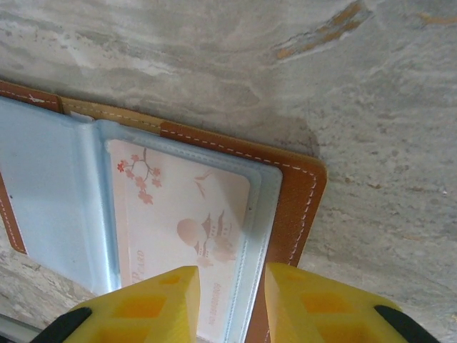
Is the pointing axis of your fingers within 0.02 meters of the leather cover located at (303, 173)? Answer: no
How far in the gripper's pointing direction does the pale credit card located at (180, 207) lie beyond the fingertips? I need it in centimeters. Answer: 1.7
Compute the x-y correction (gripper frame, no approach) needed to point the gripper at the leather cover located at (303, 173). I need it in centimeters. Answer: 2.1 right, 3.6 up
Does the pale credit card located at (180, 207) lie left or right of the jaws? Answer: left
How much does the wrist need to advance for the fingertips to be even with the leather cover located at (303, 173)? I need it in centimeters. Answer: 0.7
